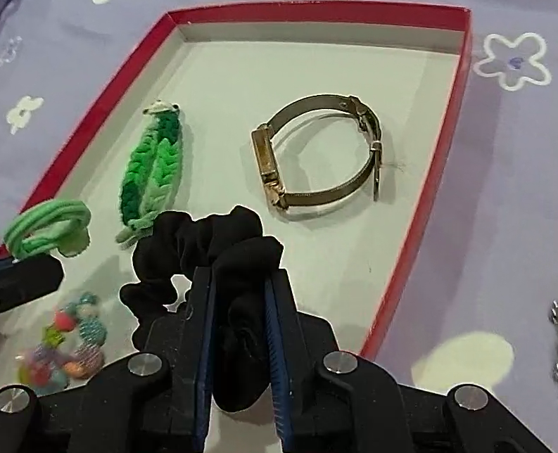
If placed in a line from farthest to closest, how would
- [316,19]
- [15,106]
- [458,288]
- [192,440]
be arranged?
[15,106] → [316,19] → [458,288] → [192,440]

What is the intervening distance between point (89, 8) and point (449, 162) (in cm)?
36.9

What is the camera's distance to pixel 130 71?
270 millimetres

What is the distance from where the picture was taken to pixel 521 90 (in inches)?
7.12

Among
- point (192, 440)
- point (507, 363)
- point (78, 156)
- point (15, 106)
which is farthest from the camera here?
point (15, 106)

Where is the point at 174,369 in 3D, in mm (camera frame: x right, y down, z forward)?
(-21, 30, 85)

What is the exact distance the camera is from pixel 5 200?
0.284 metres

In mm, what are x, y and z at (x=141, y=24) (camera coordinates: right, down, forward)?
(-112, -165, 315)

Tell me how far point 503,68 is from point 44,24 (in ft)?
1.459

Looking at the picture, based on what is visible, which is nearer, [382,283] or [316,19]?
[382,283]

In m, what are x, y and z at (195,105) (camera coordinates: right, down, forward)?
(-0.052, -0.075, 0.258)

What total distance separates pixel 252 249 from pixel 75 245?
0.108 meters

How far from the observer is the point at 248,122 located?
235mm

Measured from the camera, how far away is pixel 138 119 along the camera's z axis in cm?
27.1

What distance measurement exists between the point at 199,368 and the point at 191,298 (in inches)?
1.04

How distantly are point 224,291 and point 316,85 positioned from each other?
15.0 cm

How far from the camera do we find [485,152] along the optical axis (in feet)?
0.576

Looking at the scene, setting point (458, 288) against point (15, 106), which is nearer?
point (458, 288)

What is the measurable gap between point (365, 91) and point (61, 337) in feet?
0.680

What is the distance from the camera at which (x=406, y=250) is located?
0.484 ft

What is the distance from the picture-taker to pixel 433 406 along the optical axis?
0.078 metres

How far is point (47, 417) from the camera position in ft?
0.225
